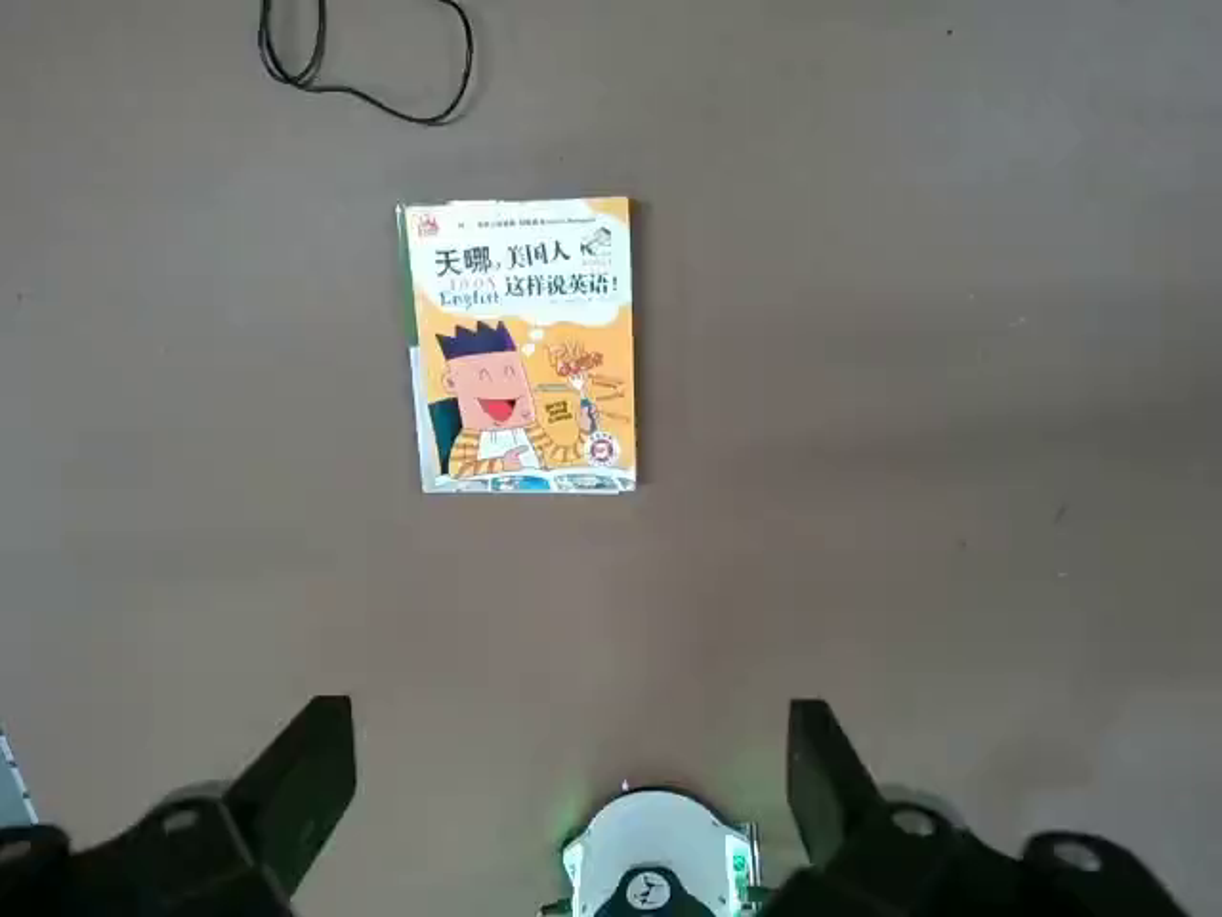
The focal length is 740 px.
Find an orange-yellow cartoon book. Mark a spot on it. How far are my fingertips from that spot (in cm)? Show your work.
Where the fingertips would meet: pixel (575, 709), depth ≈ 15.6 cm
Orange-yellow cartoon book: pixel (520, 285), depth ≈ 58.6 cm
Forward = object depth - fingertip depth = 58.6 - 15.6 = 43.0 cm
Right of the fingertips ≈ -6.6 cm
Down from the fingertips ≈ -19.6 cm
Total distance = √(forward² + right² + down²) = √(43.0² + (-6.6)² + (-19.6)²) = 47.7 cm
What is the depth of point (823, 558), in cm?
66.5
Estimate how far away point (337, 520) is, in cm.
68.0
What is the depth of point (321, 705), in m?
0.135
